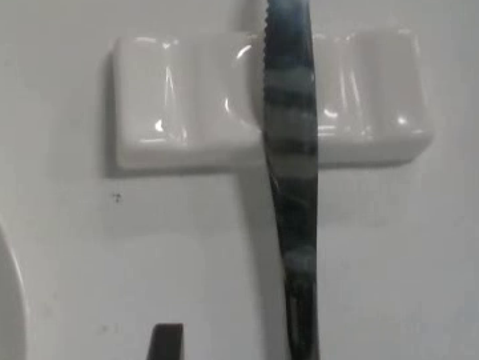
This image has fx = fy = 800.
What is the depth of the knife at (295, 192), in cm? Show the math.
Real span ≈ 1.4 cm
Opposite edges: (272, 194), (317, 192)
Span in the image = √((317 − 272)² + (194 − 192)²) = 45 px
Depth = focal length × real span ÷ span in the image = 800 × 1.4 ÷ 45 = 24.9 cm
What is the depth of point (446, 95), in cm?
28.6
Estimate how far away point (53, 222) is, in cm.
26.7
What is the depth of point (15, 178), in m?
0.27
